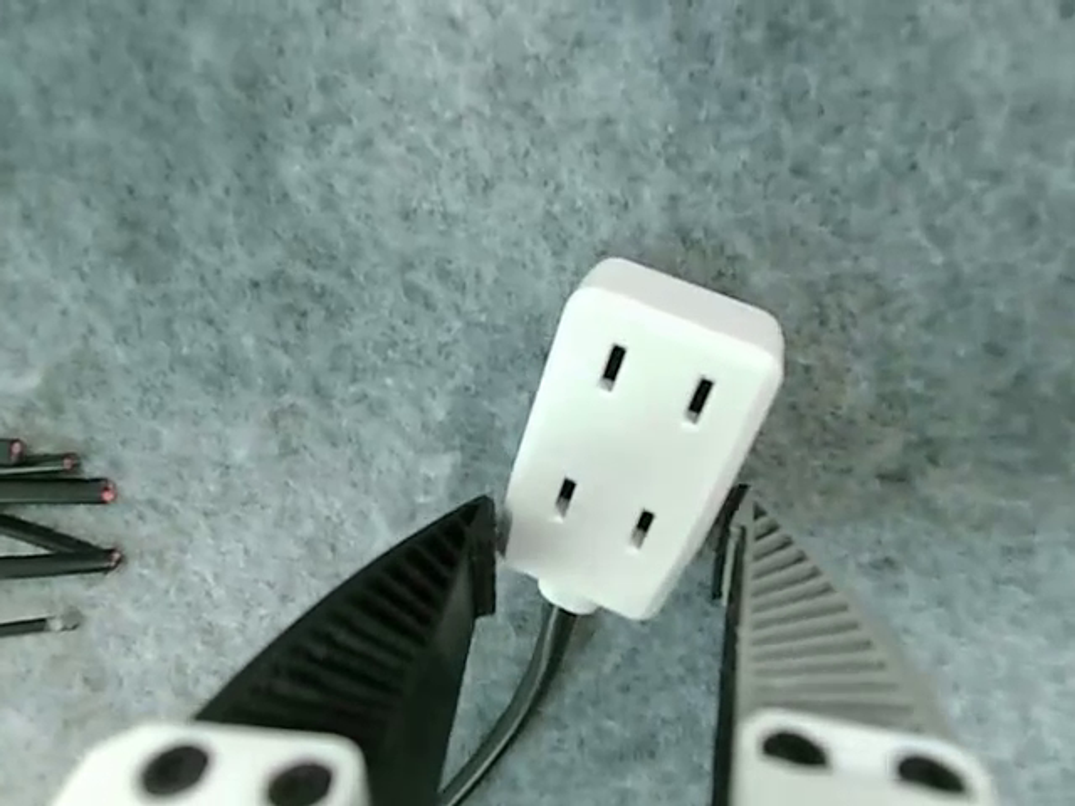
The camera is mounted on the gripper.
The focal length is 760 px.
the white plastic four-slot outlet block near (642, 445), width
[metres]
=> ~0.030 metres
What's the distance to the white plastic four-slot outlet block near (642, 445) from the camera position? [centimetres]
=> ~10.7 centimetres
